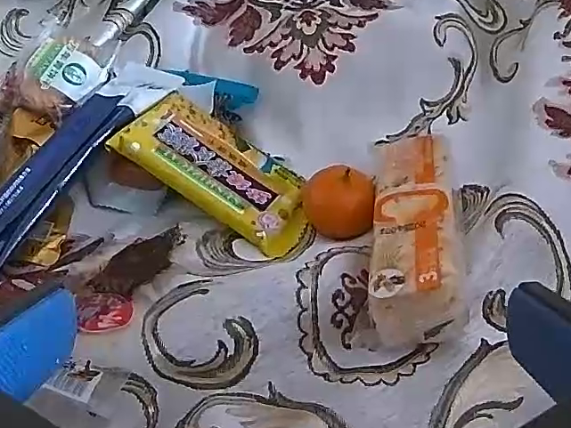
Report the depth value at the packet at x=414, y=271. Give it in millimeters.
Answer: 237 millimeters
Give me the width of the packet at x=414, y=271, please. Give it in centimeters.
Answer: 3.4 centimeters
